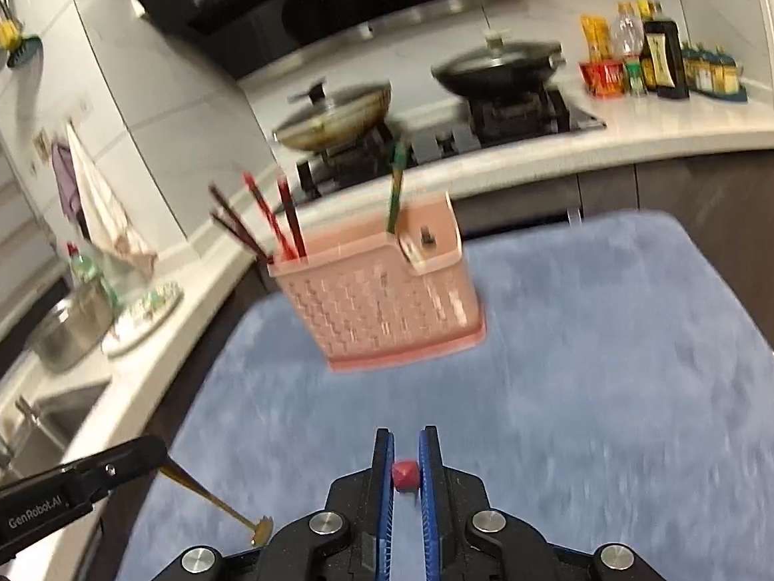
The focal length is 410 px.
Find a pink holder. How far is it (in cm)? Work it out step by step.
Location: (373, 306)
Opposite edges: (354, 218), (396, 364)
Span in the image = √((396 − 354)² + (364 − 218)²) = 152 px
Actual span ≈ 16.0 cm
Depth = focal length × actual span ÷ span in the image = 410 × 16.0 ÷ 152 = 43.2 cm
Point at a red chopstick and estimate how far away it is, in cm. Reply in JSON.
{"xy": [258, 198], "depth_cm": 41.1}
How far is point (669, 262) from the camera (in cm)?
41.0
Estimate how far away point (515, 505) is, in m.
0.282
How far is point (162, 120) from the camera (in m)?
0.741
